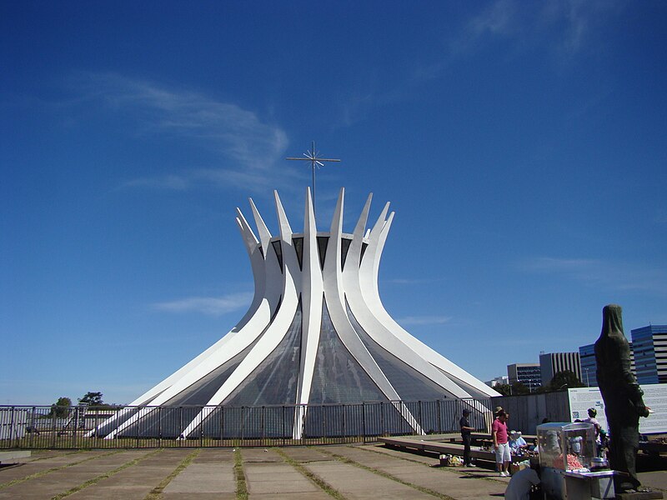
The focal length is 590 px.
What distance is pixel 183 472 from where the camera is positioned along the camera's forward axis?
12945 mm

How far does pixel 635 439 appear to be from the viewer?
8.86 metres

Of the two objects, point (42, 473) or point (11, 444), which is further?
point (11, 444)

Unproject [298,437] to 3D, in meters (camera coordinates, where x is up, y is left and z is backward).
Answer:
(-6.86, 1.27, -21.47)

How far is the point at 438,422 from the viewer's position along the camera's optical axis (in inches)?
883

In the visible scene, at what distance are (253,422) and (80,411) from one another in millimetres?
6141

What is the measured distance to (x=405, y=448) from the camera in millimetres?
17172

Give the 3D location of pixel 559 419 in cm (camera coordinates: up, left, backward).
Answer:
(-472, -630, -1630)

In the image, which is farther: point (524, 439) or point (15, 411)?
point (15, 411)

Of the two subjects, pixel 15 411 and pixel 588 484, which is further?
pixel 15 411

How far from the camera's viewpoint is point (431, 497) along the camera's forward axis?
9219mm

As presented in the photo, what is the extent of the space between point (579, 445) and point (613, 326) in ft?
8.79

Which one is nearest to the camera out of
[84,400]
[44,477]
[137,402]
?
[44,477]

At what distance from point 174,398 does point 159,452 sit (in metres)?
7.16

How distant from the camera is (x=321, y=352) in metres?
27.2

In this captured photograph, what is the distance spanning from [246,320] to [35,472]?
61.7ft

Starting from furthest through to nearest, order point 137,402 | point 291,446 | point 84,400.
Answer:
point 84,400 → point 137,402 → point 291,446

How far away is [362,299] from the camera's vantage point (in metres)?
30.7

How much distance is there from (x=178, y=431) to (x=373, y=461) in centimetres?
969

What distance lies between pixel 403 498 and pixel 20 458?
37.5 feet

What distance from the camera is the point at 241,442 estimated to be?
2008 centimetres

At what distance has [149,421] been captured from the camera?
22.4 metres

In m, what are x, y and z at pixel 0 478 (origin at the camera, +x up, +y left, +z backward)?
(-4.60, 6.70, -11.79)
